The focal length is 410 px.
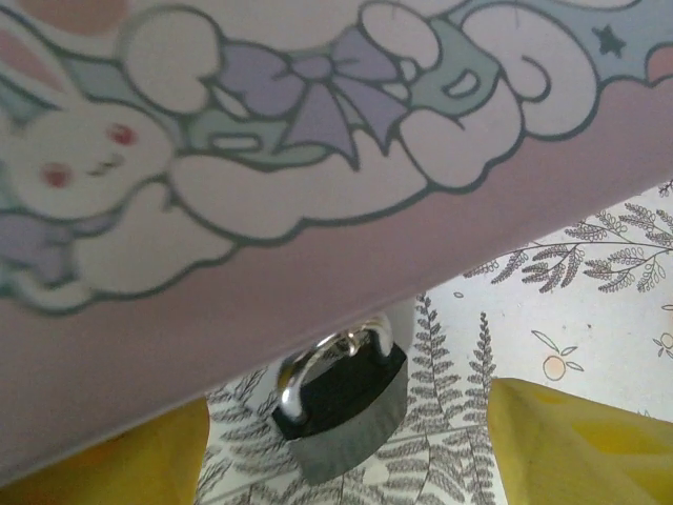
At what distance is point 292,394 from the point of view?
0.098 meters

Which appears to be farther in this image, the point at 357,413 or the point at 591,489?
the point at 357,413

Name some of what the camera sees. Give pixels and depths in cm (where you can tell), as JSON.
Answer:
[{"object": "pastel cartoon tin", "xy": [317, 158]}, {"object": "steel shackle", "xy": [289, 396], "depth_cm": 9.8}]

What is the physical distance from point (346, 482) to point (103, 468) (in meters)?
0.067

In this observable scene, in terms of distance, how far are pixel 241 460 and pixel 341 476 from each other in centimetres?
2.7

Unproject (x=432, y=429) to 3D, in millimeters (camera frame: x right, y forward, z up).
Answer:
(27, 117, -51)

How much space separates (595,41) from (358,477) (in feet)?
0.355

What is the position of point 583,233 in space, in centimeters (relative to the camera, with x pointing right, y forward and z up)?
(8.9, 14.8, 0.7)

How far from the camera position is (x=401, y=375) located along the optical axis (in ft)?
0.372

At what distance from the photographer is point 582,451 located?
0.061 m

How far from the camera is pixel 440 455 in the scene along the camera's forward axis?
11.6cm

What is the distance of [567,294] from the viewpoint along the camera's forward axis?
0.461 feet

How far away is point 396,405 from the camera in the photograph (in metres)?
0.113

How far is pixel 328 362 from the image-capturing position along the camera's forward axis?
0.355 ft

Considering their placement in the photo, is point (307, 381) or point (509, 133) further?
point (307, 381)

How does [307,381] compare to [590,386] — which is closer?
[307,381]

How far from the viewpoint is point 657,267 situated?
15.5 centimetres

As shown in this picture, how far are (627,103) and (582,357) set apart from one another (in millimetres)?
103
